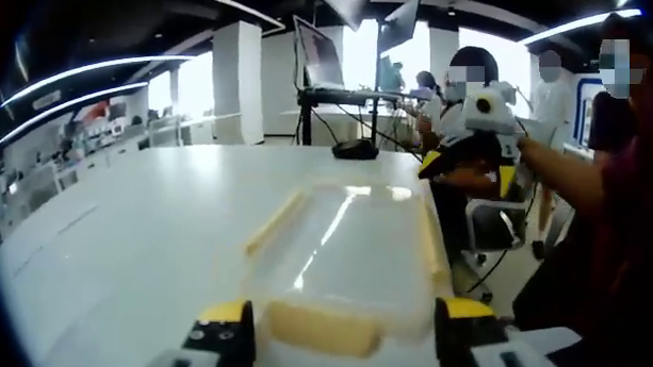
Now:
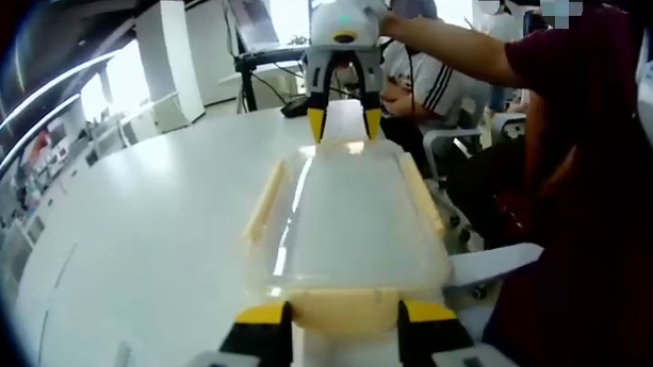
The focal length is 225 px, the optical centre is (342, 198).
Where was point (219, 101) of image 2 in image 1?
[281, 134]
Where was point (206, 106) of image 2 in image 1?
[266, 136]
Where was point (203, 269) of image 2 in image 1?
[200, 271]
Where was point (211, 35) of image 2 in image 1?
[282, 67]
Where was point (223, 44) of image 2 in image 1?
[290, 75]
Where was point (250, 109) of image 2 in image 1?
[304, 143]
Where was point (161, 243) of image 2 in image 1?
[172, 234]
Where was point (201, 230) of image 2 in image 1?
[214, 235]
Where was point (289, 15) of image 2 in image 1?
[359, 64]
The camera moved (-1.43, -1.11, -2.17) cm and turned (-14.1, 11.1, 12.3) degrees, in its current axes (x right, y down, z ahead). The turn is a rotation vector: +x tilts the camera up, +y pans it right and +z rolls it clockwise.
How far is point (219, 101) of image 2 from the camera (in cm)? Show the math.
Match in image 1: (281, 134)
Lens distortion: too large to triangulate
Estimated depth ≈ 390.2 cm
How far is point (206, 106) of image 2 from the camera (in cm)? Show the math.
Match in image 1: (266, 136)
Lens distortion: too large to triangulate
Estimated depth ≈ 385.6 cm
